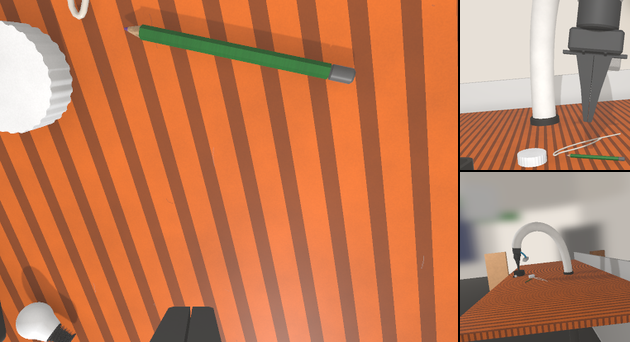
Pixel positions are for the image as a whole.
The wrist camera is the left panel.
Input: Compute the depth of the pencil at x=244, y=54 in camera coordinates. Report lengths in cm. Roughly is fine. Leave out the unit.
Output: 15
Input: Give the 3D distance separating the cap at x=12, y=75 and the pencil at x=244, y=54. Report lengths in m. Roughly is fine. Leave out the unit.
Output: 0.12
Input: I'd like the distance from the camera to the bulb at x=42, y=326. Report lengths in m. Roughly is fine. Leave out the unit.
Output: 0.22
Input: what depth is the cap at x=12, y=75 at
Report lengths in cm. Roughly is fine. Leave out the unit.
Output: 16
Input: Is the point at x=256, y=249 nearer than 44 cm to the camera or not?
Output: yes
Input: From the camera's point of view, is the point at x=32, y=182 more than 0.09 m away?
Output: yes
